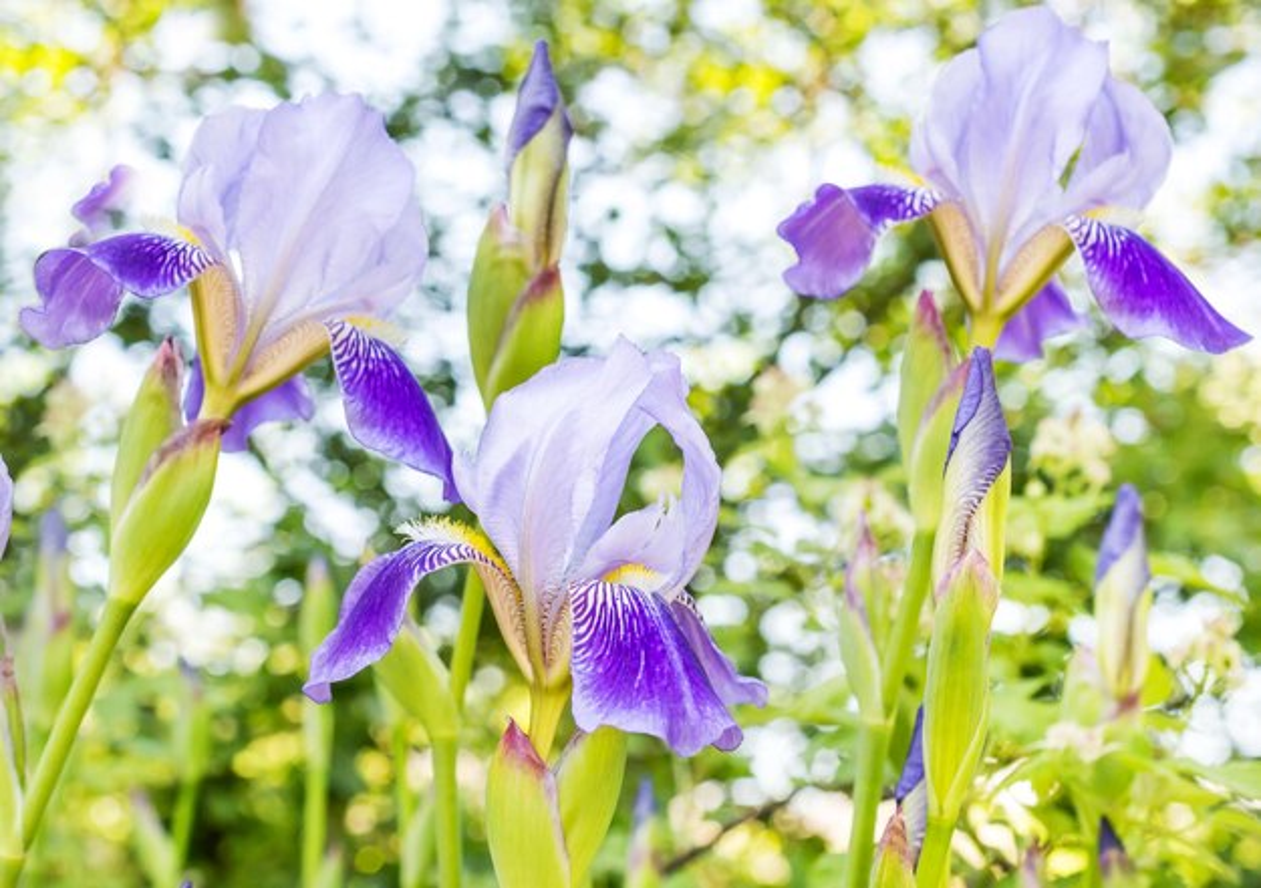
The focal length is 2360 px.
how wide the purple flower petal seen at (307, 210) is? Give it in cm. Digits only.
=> 4.9
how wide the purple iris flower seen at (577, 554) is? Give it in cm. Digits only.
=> 8.1
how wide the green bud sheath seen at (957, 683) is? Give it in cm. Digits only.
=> 1.2
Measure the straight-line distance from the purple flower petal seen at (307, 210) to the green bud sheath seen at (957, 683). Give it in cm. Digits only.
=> 16.8
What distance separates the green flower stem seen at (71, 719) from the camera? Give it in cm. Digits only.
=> 45.3
